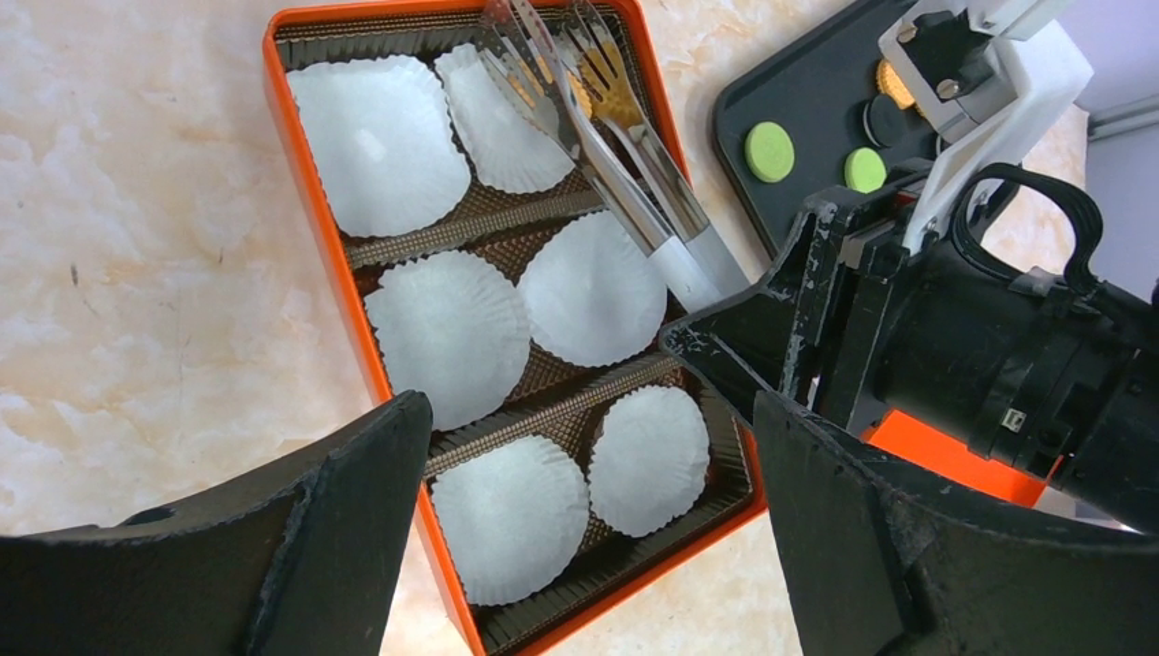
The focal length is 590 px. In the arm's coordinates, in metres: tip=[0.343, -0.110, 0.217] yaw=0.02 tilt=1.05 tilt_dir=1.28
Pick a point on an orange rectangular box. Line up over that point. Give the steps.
Orange rectangular box: pixel (500, 226)
Where the gripper would land: (417, 395)
Offset right in the image ≈ 0.039 m
Offset up in the image ≈ 0.095 m
Image right, in the arm's axes = (cos(yaw), sin(yaw)) = (cos(0.02), sin(0.02)) = (1.000, 0.020)
Image up, in the arm's axes = (-sin(yaw), cos(yaw)) = (-0.020, 1.000)
Move = offset right * image right + offset up * image up = 0.039 * (1.000, 0.020) + 0.095 * (-0.020, 1.000) = (0.037, 0.096) m
Target = tip + move = (0.343, -0.110) + (0.037, 0.096) = (0.380, -0.014) m
Length of the move = sqrt(0.037^2 + 0.096^2) = 0.103 m
Already lined up (within 0.02 m)? 0.103 >= 0.02, so no
